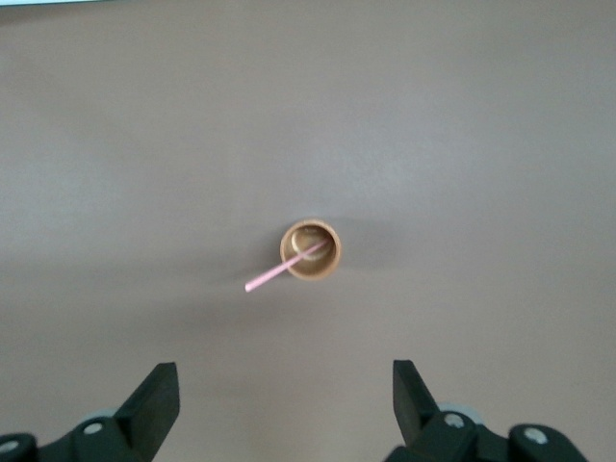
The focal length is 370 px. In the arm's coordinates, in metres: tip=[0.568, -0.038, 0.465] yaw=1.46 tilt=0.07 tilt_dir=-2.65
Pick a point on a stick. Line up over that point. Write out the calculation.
Stick: pixel (285, 267)
Spot straight below the gripper: (312, 253)
Error right in the image ≈ -0.034 m
Error up in the image ≈ -0.006 m
Image right, in the arm's axes = (cos(yaw), sin(yaw)) = (cos(1.46), sin(1.46)) = (0.111, 0.994)
Image up, in the arm's axes = (-sin(yaw), cos(yaw)) = (-0.994, 0.111)
Move = error right × image right + error up × image up = -0.034 × (0.111, 0.994) + (-0.006) × (-0.994, 0.111) = (0.002, -0.034) m
Goal = tip + move = (0.568, -0.038) + (0.002, -0.034) = (0.570, -0.072) m
Length of the move = √(0.002² + (-0.034)²) = 0.034 m
Already lined up (within 0.02 m)? 0.034 ≥ 0.02, so no
